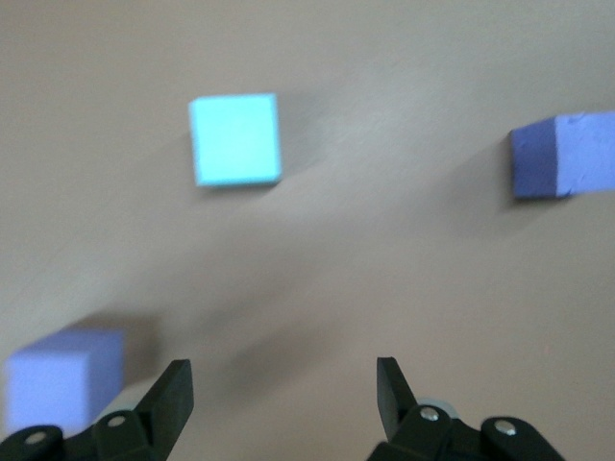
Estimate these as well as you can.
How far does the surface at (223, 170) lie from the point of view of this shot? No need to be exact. about 0.28 m
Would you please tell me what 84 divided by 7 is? 84 divided by 7 is 12.
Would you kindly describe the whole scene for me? Three blocks rest on a plain greyish-beige surface: a cyan one near the top and two bluish-purple ones, at the right edge and the lower left. Two black gripper fingers with metal screws reach in from the bottom, and soft shadows fall across the surface.
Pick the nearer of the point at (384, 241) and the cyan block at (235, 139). the cyan block
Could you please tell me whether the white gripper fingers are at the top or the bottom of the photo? The gripper fingers are at the bottom of the photo, but they are black rather than white.
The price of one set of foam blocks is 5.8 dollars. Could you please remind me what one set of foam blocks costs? One set of foam blocks costs 5.8 dollars.
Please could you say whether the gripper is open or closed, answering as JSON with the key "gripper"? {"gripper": "open"}
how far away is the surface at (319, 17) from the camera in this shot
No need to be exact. about 0.33 m
